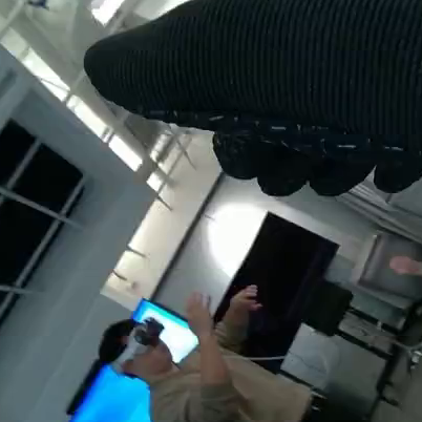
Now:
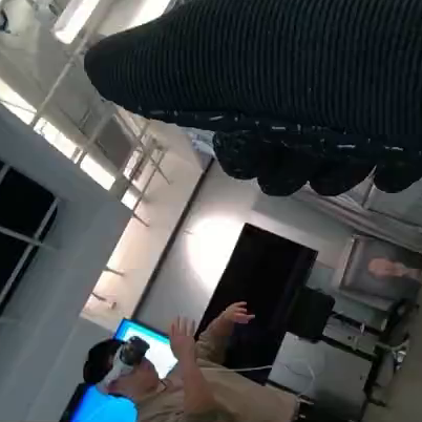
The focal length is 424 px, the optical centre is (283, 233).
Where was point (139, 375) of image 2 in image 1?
[153, 355]
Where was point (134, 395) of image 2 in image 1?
[148, 375]
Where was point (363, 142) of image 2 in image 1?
on the gripper
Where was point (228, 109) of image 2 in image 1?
on the gripper
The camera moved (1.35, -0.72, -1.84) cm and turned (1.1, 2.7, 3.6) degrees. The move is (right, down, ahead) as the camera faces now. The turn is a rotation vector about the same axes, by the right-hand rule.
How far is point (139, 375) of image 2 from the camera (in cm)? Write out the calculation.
Same point in image 1: (153, 355)
Lens distortion: small
Without the rotation = (153, 355) rotated by (-1.1, -2.7, -3.6) degrees = (138, 375)
Shift in x = 138 − 139 = -1 px, too small to triangulate
Depth by eye ≈ 122.0 cm
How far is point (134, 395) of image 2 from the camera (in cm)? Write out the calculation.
Same point in image 1: (148, 375)
Lens distortion: small
Without the rotation = (148, 375) rotated by (-1.1, -2.7, -3.6) degrees = (134, 396)
Shift in y = 396 − 395 = 1 px, too small to triangulate
Depth by eye ≈ 119.3 cm
